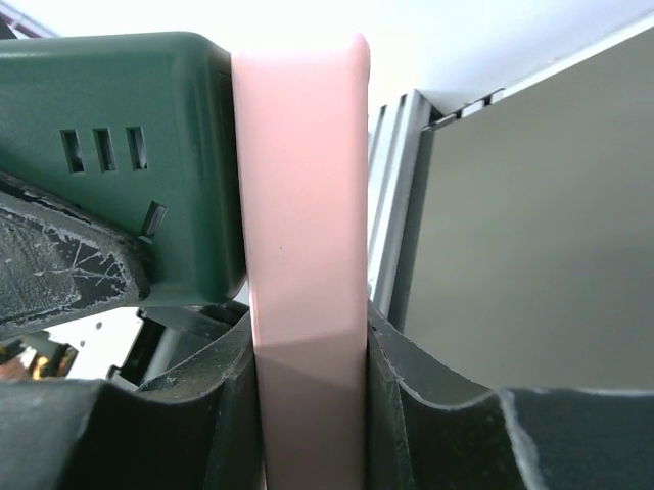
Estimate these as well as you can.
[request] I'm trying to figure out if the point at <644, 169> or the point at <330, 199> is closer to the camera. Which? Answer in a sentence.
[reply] The point at <330, 199> is in front.
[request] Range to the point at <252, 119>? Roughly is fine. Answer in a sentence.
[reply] The point at <252, 119> sits about 3 inches away.
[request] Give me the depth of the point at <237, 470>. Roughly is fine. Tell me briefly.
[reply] 3 inches or so.
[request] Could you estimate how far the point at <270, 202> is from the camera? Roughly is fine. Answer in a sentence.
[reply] I'd say 3 inches.
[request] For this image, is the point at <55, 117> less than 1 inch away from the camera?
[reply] No
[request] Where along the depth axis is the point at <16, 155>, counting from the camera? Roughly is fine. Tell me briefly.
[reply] 3 inches or so.
